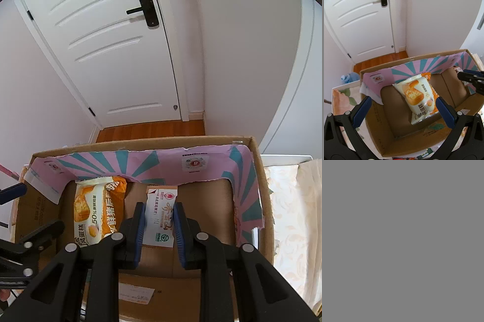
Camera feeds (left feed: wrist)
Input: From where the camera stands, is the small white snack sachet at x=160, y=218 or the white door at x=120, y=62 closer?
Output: Of the small white snack sachet at x=160, y=218 and the white door at x=120, y=62, the one in front from the camera's view is the small white snack sachet.
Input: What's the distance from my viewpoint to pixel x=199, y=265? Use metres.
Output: Pixel x=199, y=265 sits 0.06 m from the camera.
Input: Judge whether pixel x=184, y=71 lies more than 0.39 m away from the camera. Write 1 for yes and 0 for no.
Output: 1
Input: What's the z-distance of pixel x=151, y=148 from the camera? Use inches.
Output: From the viewpoint of this photo, pixel x=151, y=148 is 6 in away.
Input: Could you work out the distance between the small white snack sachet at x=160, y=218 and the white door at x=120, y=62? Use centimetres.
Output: The small white snack sachet at x=160, y=218 and the white door at x=120, y=62 sit about 100 cm from each other.
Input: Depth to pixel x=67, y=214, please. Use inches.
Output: Pixel x=67, y=214 is at a depth of 9 in.
